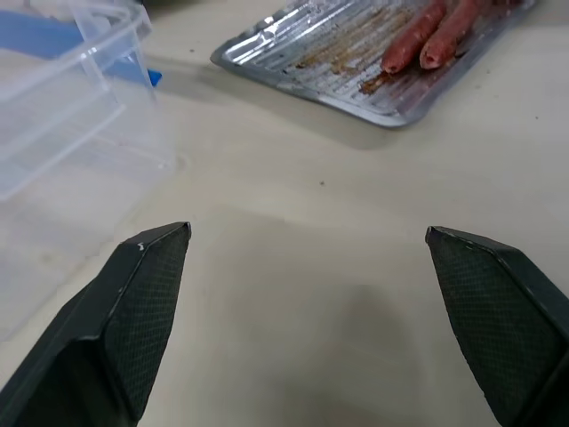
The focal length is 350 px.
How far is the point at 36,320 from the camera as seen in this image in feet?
0.404

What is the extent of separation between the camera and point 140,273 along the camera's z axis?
68 millimetres

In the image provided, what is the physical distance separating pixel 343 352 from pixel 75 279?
0.341ft

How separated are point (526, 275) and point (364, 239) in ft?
0.212

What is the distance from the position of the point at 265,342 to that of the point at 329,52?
189 millimetres

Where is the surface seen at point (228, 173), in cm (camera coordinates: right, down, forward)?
(-2.5, -1.9, 16.4)

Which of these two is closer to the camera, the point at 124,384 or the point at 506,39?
the point at 124,384

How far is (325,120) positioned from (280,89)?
0.042 meters

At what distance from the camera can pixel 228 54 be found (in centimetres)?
23.7

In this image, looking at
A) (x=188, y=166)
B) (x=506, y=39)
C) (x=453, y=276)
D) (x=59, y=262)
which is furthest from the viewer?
(x=506, y=39)

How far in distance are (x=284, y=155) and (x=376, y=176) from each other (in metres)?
0.045

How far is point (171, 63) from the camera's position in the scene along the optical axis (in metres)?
0.241

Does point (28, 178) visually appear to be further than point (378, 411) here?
Yes

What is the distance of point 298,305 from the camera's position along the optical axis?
114 millimetres

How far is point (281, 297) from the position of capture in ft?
0.380

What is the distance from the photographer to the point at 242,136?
181 mm

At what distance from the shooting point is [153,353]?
74 millimetres

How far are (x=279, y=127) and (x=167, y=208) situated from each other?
0.071 meters

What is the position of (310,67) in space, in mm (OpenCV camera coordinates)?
(17, -91, 215)

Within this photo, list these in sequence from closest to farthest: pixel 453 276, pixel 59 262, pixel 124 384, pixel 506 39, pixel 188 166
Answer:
pixel 124 384 → pixel 453 276 → pixel 59 262 → pixel 188 166 → pixel 506 39

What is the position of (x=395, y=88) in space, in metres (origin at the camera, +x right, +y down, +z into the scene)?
(0.062, -0.070, 0.191)

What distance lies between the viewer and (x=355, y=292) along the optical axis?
114 mm
